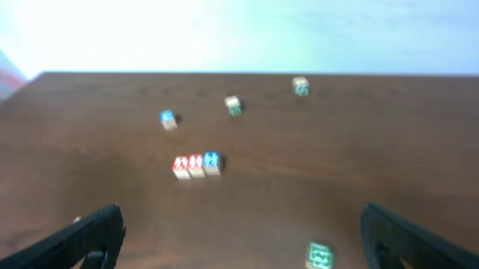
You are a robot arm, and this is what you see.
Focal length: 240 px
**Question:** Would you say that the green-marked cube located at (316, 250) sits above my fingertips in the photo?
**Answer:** No.

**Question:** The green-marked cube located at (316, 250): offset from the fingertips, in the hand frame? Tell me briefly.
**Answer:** You'd move 11cm right, 22cm down and 17cm forward.

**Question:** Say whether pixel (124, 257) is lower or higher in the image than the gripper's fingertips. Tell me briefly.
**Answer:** Pixel (124, 257) is lower in the image.

